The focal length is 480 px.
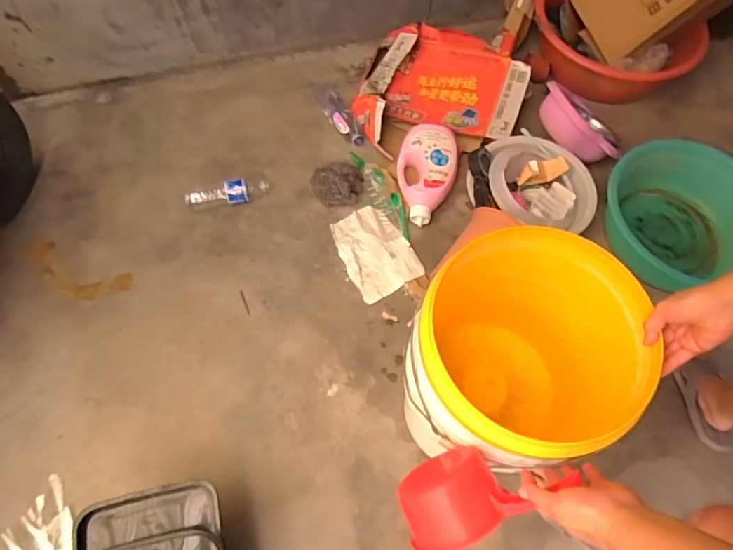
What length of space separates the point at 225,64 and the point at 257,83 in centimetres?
13.2

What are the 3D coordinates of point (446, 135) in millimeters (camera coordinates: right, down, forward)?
(236, -408, 1404)

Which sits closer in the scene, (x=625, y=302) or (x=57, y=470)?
(x=625, y=302)

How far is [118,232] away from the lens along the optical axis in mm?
1365

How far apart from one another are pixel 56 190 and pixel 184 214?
1.217 ft

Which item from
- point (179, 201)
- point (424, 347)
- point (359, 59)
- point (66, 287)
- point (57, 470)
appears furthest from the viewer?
point (359, 59)

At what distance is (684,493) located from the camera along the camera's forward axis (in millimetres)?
1063

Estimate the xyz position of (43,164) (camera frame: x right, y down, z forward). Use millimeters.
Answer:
(-927, -318, 1441)

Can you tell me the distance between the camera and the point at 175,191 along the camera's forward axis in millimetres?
1437

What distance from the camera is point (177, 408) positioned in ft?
3.71

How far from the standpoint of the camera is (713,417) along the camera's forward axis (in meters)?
1.05

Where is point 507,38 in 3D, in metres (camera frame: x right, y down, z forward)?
(0.488, -0.816, 1.642)

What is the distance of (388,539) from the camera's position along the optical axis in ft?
3.32

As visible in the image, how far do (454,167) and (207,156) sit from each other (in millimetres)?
748

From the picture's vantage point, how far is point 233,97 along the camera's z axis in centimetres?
161.8

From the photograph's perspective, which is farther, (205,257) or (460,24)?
(460,24)

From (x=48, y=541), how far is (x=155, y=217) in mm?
800

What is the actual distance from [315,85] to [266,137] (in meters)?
0.27

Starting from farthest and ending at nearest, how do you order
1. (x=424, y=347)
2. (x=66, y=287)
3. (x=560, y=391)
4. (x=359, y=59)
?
(x=359, y=59), (x=66, y=287), (x=560, y=391), (x=424, y=347)

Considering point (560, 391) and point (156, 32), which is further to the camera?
point (156, 32)

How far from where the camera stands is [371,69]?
1.64 meters

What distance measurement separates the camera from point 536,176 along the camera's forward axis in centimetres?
135.6

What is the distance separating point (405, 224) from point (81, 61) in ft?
3.67
